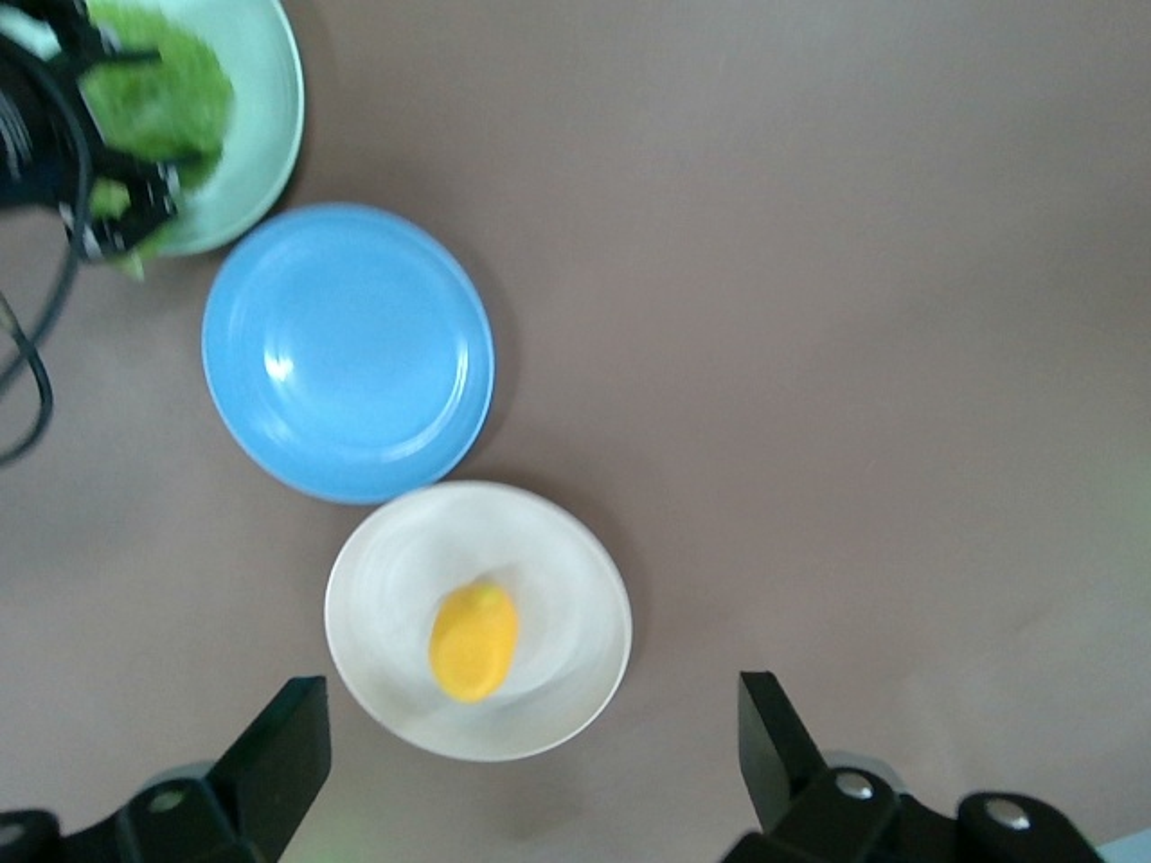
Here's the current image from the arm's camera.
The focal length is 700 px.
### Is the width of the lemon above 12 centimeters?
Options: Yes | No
No

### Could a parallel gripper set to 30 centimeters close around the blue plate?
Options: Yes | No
Yes

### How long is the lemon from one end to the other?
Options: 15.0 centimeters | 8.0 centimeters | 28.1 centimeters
8.0 centimeters

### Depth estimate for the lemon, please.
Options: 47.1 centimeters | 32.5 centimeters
47.1 centimeters

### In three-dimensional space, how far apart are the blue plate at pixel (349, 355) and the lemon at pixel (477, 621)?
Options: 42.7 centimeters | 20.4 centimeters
20.4 centimeters

